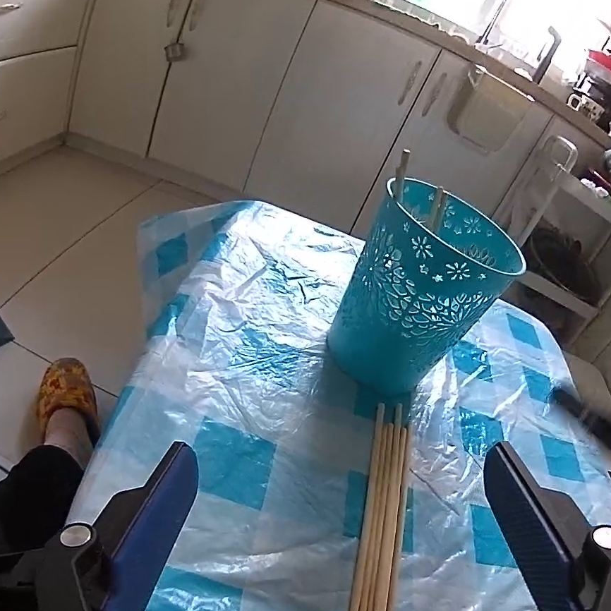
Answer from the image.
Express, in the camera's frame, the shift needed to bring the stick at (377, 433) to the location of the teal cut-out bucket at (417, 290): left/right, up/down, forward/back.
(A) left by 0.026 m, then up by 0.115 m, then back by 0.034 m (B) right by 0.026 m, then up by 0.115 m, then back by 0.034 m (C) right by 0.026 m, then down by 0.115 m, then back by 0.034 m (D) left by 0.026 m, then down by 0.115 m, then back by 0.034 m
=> B
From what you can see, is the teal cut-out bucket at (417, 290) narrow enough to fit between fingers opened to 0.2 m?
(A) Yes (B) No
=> A
